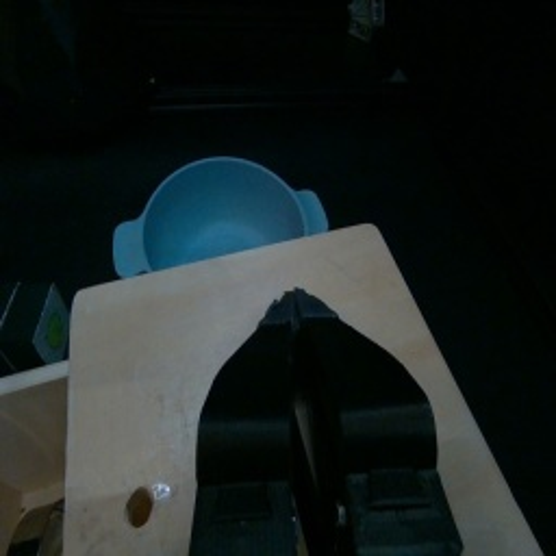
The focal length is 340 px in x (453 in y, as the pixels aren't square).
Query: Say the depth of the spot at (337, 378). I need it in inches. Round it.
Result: 3
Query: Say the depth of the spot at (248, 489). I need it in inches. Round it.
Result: 3
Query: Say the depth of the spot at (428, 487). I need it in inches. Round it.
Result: 3
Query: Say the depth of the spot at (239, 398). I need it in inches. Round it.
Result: 3
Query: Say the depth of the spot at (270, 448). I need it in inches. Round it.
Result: 3
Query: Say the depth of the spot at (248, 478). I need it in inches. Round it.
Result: 3
